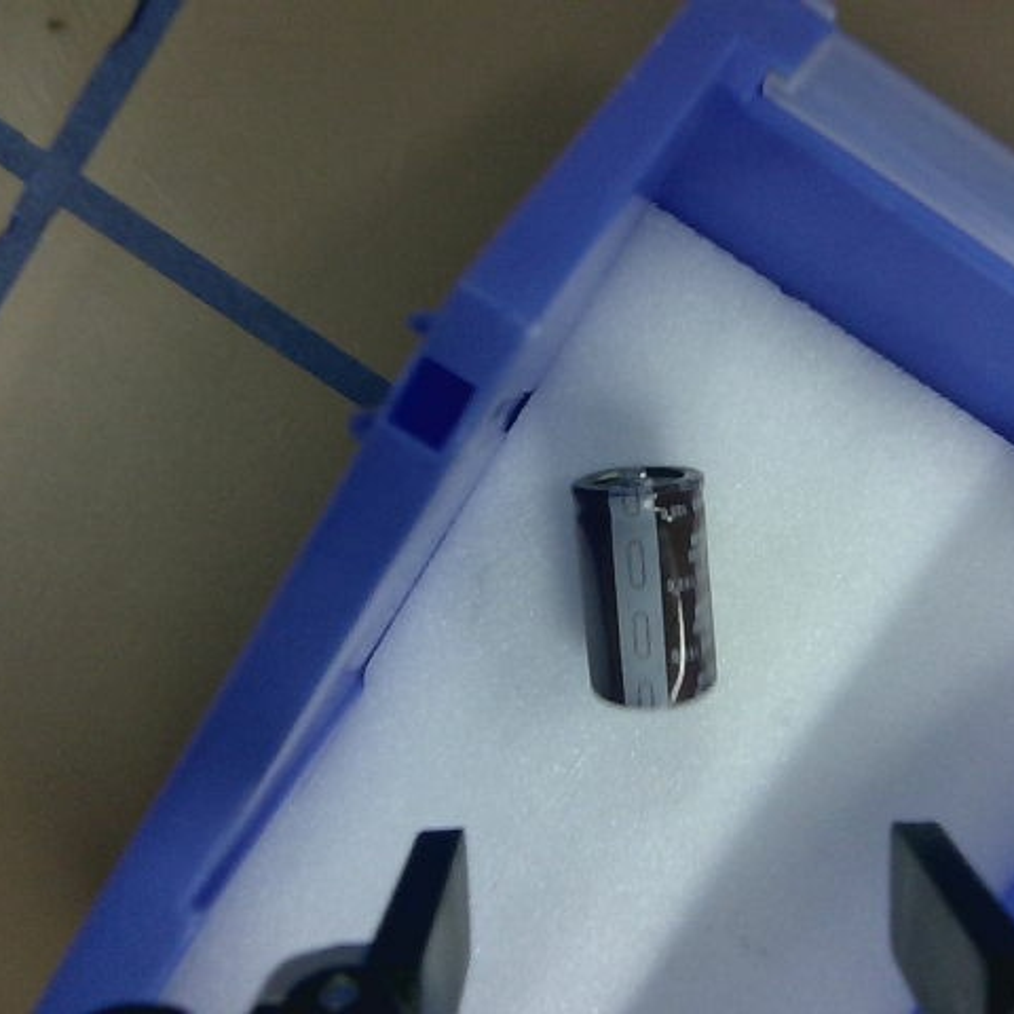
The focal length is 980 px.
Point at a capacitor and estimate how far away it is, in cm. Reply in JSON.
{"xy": [643, 516], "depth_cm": 22.4}
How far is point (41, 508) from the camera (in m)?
0.26
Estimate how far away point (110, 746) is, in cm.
26.6
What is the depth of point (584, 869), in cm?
26.8
